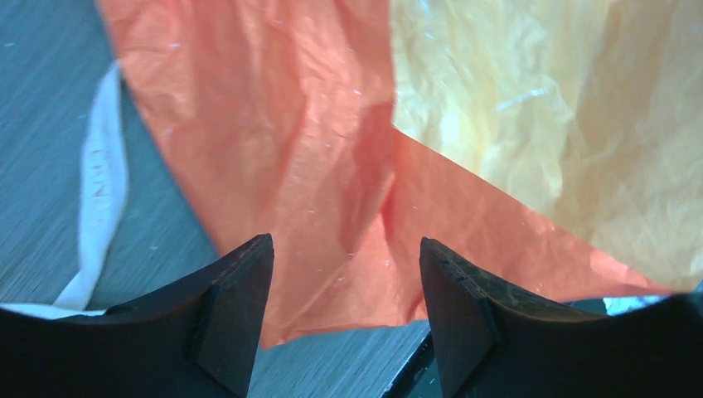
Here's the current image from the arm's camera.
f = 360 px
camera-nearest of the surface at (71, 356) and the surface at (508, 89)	the surface at (71, 356)
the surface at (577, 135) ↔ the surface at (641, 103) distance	4.9 centimetres
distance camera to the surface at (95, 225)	19.9 centimetres
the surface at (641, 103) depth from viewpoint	24.3 centimetres
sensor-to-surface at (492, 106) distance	23.7 centimetres
